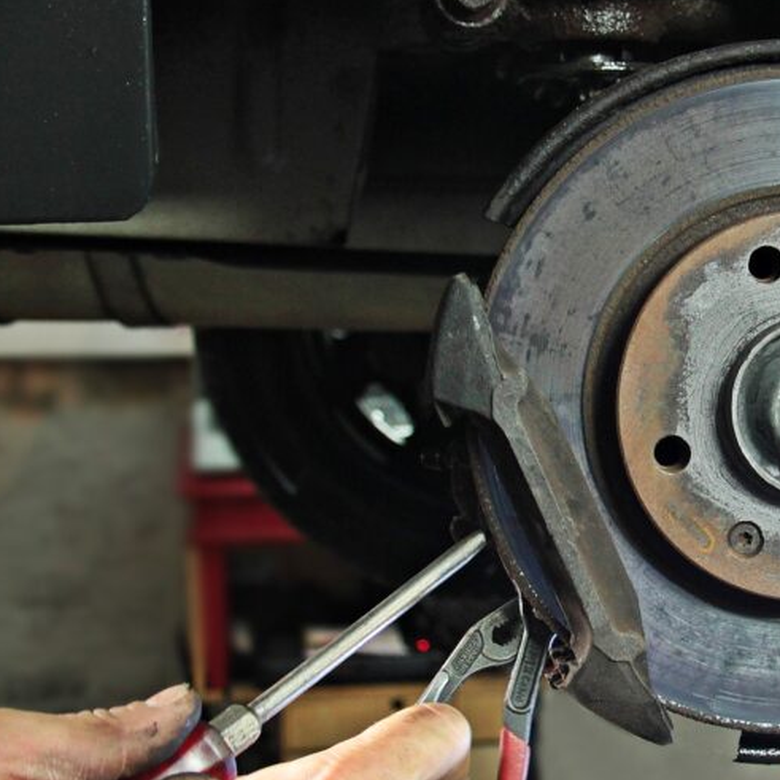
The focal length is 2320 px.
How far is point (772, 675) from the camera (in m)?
0.897
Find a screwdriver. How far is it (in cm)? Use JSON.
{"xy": [270, 702], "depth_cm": 82.7}
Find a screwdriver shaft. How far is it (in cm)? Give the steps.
Location: (364, 629)
Opposite edges: (254, 715), (483, 536)
Span in pixels = √((483 − 254)² + (715 − 536)²) = 291 px
Actual span ≈ 10.5 cm
Distance from the camera = focal length × actual span ÷ span in pixels = 2320 × 10.5 ÷ 291 = 83.7 cm
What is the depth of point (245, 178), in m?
1.162
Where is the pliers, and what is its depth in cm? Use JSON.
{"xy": [521, 682], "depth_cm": 86.4}
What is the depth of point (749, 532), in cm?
88.3
